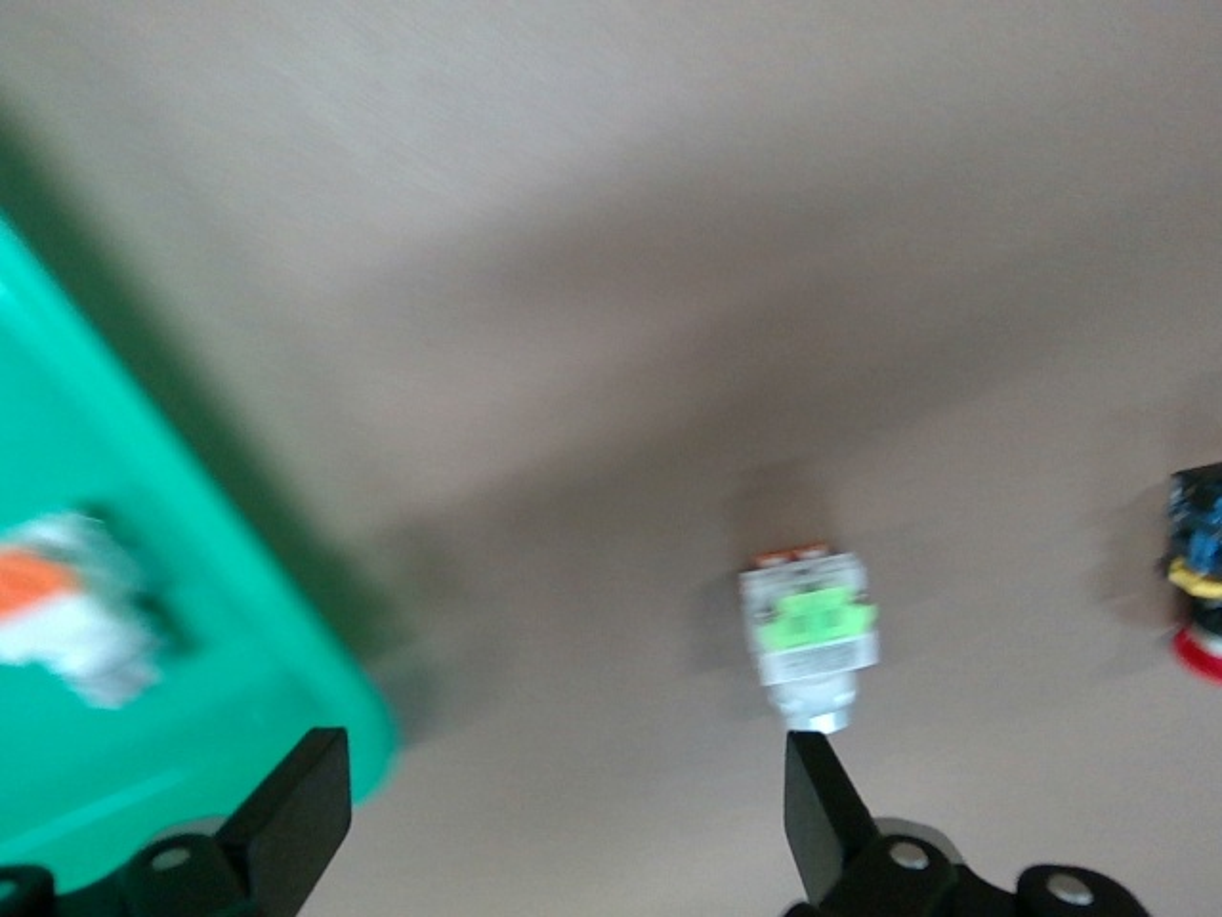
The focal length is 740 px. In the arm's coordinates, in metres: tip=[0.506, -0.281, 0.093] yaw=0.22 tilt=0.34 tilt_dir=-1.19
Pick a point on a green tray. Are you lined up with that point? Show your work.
Green tray: at (256, 673)
Spot straight below the gripper: (568, 526)
Gap right in the image ≈ -0.115 m
Gap up in the image ≈ -0.053 m
Image right, in the arm's axes = (cos(yaw), sin(yaw)) = (cos(0.22), sin(0.22)) = (0.976, 0.218)
Image up, in the arm's axes = (-sin(yaw), cos(yaw)) = (-0.218, 0.976)
Move = gap right * image right + gap up * image up = -0.115 * (0.976, 0.218) + (-0.053) * (-0.218, 0.976) = (-0.101, -0.077) m
Target = tip + move = (0.506, -0.281) + (-0.101, -0.077) = (0.405, -0.358) m
Length of the move = sqrt((-0.101)^2 + (-0.077)^2) = 0.127 m
Lined up (within 0.02 m)? 0.127 >= 0.02, so no
